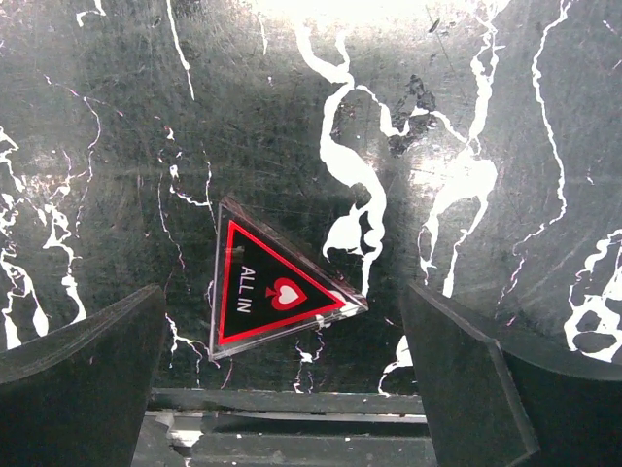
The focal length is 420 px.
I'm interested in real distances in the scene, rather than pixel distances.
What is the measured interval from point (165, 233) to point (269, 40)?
0.082 meters

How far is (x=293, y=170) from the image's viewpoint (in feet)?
0.513

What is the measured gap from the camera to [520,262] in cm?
17.0

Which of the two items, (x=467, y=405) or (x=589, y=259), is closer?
(x=467, y=405)

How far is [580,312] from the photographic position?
178mm

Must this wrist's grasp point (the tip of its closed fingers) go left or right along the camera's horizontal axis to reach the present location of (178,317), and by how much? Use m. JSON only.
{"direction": "left", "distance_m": 0.042}

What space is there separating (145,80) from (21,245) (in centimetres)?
8.8

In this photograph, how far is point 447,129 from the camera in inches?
5.96

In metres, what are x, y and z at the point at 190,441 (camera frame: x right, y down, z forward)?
(-0.062, 0.106, 0.210)

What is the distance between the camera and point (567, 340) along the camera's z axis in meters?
0.183

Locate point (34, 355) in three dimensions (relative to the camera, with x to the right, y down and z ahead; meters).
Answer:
(-0.055, 0.024, 0.081)

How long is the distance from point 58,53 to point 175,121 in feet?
0.148

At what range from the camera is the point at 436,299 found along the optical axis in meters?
0.124

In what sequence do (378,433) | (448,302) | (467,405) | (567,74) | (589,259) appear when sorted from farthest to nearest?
(378,433)
(589,259)
(567,74)
(448,302)
(467,405)

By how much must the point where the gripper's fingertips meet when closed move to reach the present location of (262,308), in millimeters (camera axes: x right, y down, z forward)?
(-4, 11, 20)

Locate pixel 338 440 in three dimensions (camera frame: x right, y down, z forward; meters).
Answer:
(0.014, 0.103, 0.209)

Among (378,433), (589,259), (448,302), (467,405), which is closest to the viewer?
(467,405)

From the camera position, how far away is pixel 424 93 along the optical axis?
0.147 meters

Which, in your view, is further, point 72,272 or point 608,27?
point 72,272

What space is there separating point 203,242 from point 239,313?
3.2cm

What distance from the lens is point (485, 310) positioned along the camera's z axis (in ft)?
0.584

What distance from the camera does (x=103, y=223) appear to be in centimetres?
16.3

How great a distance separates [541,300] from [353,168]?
0.096 metres

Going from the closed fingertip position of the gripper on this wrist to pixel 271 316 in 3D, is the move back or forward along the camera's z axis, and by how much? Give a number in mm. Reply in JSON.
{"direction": "forward", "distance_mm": 22}

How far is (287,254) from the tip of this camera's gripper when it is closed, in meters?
0.017

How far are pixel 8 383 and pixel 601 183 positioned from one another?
18.6 centimetres

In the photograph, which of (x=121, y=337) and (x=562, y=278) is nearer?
(x=121, y=337)
